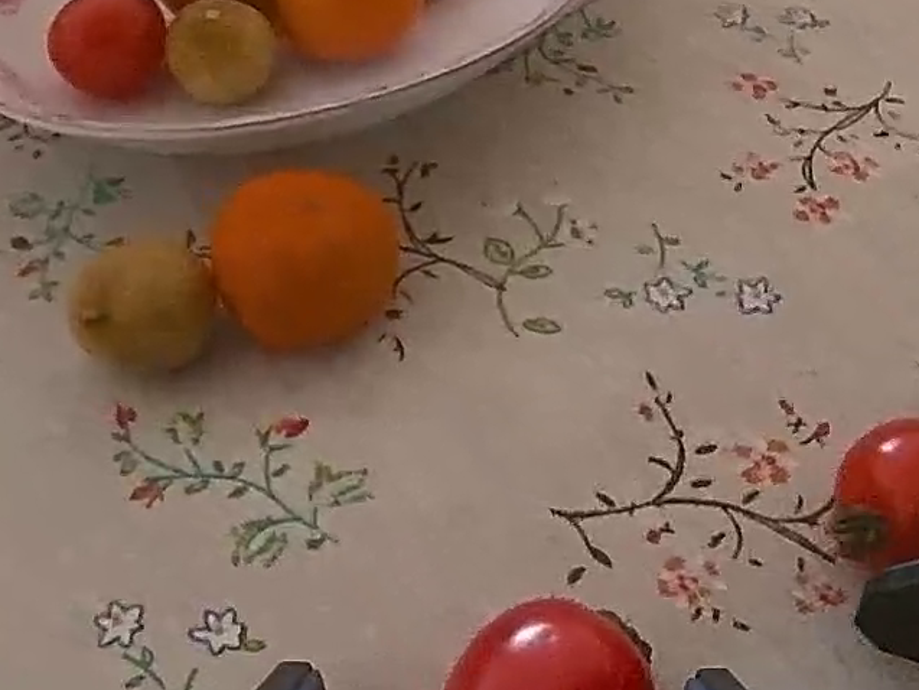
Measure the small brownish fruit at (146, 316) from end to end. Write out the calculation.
True span: about 2.6 cm
Endpoints: (135, 240), (155, 376)
Span in the image = sqrt((155 - 135)^2 + (376 - 240)^2) = 137 px
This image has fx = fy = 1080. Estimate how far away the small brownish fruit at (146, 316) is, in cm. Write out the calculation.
Depth = focal length * true span / span in the image = 1080 * 2.6 / 137 = 20.5 cm
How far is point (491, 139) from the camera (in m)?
0.243
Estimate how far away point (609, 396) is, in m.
0.203
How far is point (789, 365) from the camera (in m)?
0.207
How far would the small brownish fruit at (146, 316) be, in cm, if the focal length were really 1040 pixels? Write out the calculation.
Depth = focal length * true span / span in the image = 1040 * 2.6 / 137 = 19.7 cm
